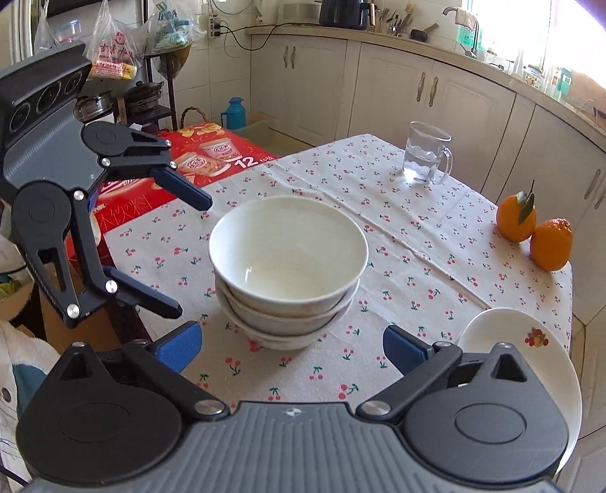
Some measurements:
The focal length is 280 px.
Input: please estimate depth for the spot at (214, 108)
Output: 160.5 centimeters.
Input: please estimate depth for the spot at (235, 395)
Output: 20.1 centimeters.
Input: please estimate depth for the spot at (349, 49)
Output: 107.1 centimeters.
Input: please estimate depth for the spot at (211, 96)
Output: 154.0 centimeters.
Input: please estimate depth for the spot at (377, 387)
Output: 21.5 centimeters.
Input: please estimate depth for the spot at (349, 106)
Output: 127.1 centimeters.
